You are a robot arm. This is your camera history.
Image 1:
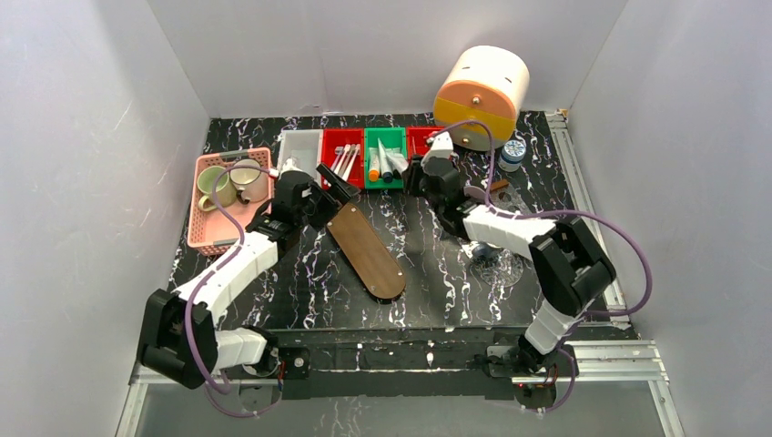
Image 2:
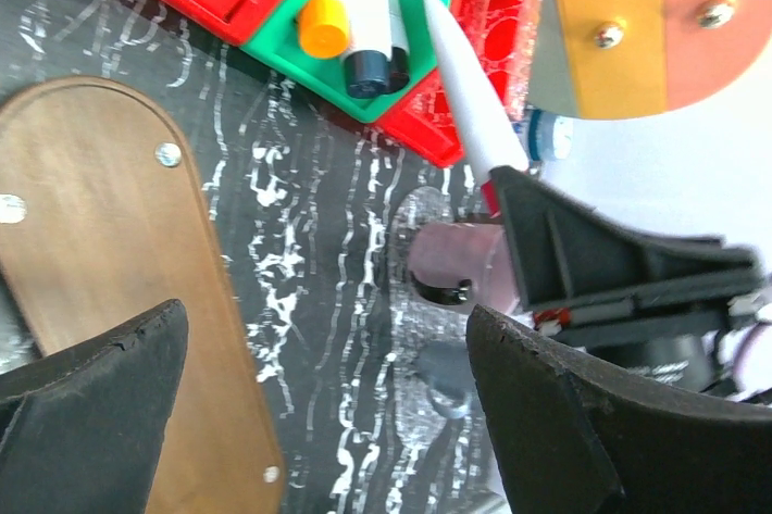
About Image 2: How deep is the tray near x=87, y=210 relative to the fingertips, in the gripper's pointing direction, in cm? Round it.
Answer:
Estimated 7cm.
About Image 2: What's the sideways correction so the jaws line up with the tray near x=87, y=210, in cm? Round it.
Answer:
Around 11cm left.
